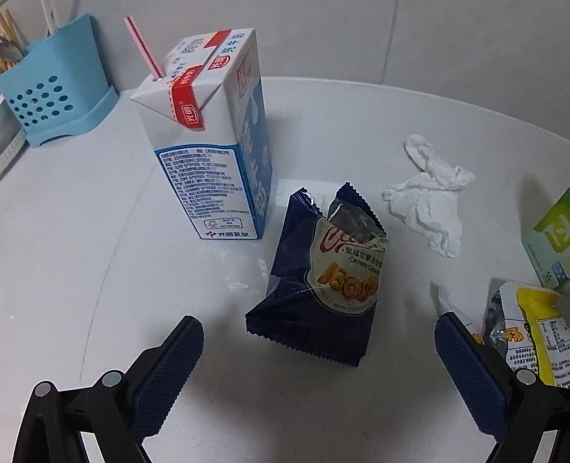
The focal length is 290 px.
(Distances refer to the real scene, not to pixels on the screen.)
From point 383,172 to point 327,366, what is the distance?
143 millimetres

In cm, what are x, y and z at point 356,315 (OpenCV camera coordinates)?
(3.2, 3.8, 12.4)

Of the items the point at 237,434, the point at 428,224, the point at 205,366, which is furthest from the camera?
the point at 428,224

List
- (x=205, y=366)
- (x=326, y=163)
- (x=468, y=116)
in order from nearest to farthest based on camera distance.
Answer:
(x=205, y=366) < (x=326, y=163) < (x=468, y=116)

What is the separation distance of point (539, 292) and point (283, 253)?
0.169m

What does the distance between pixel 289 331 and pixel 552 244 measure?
184mm

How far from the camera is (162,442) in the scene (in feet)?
0.379

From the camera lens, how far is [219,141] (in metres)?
0.114

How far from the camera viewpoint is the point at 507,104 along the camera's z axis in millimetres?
242

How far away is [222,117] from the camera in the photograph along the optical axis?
0.338 feet

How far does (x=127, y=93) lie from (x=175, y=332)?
0.348 m

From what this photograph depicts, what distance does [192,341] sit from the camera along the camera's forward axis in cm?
10.0

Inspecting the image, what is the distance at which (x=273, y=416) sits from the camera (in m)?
0.124

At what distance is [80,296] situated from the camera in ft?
0.537

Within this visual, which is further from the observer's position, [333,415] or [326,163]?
[326,163]

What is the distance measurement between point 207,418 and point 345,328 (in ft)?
0.288

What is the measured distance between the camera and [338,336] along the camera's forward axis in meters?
0.123

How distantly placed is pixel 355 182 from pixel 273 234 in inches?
2.78

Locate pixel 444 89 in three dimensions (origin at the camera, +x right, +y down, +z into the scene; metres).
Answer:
(0.171, -0.160, 0.256)

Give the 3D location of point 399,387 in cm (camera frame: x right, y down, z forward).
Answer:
(5.8, 8.2, 12.7)

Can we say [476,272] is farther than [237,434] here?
Yes

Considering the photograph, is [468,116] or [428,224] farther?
[468,116]

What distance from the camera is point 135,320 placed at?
0.154m
